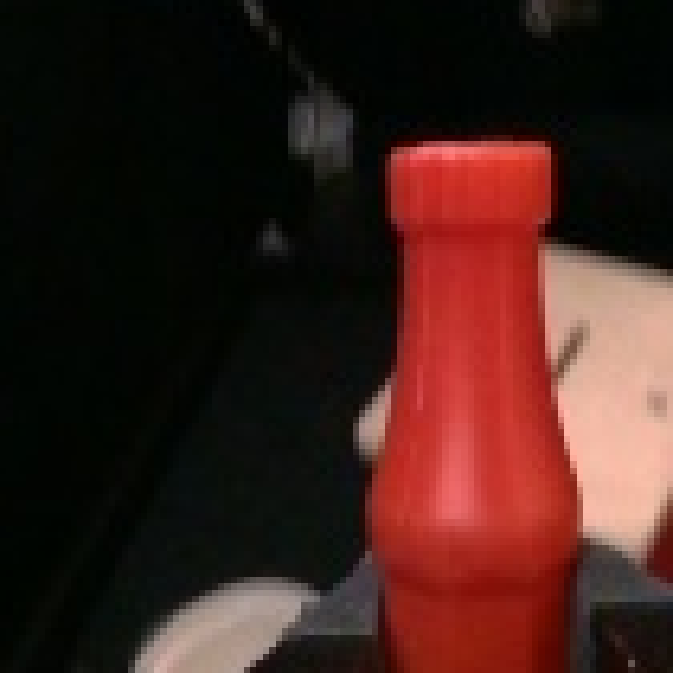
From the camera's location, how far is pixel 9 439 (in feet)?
1.794

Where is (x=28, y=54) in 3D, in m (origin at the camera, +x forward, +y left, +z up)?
(0.552, 0.160, 0.110)

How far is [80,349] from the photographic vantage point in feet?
1.968

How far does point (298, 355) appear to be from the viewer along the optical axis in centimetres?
71.5

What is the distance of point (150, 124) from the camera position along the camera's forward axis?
25.94 inches

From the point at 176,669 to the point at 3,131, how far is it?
22.5 centimetres

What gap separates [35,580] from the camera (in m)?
0.568

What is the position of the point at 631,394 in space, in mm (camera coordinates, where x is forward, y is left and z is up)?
(438, -131, -19)

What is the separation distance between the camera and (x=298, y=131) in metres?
0.846

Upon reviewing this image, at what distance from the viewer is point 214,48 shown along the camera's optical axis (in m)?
0.726

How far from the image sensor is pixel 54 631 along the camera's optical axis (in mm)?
563

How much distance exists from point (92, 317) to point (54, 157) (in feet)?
0.251

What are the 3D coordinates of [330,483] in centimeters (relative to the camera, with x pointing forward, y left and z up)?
(62.3, 0.3, -6.9)

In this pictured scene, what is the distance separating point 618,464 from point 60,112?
1.122 ft

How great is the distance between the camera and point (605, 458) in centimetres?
41.8
